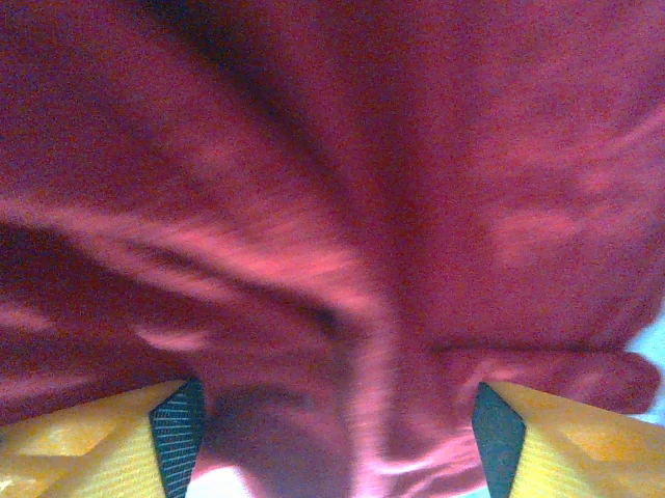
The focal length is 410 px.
Input: Which one is farther, camera-wise: point (321, 451) or point (163, 334)?
Output: Point (321, 451).
Input: Where along the depth axis is point (275, 176), counting from the camera? Round it. Write numbers in words.
Output: Eight centimetres.
Input: Is point (362, 336) nearer the camera than point (251, 172) is?
Output: No.
Input: What's the depth to point (223, 359)? Round it. Write numbers in words.
Output: Nine centimetres.
